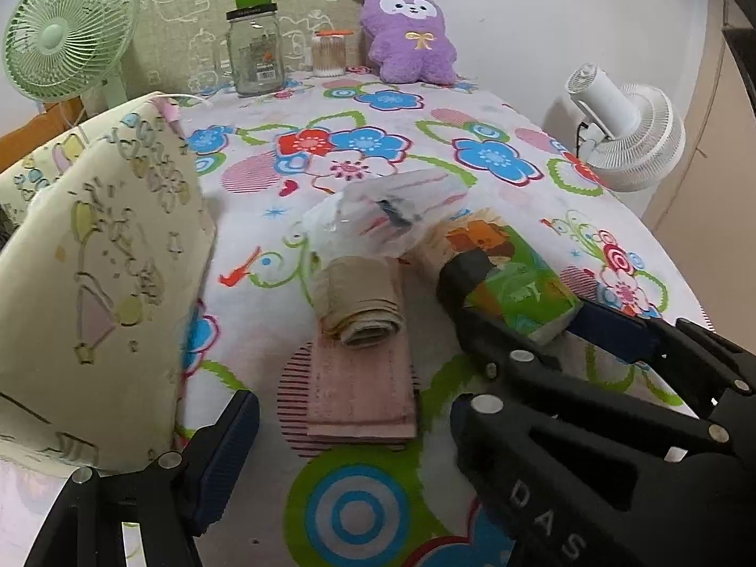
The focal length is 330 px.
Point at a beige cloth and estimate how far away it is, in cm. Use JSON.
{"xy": [356, 304], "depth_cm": 12.3}
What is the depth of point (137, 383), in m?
0.092
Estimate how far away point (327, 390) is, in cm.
12.1
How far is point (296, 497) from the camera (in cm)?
10.3
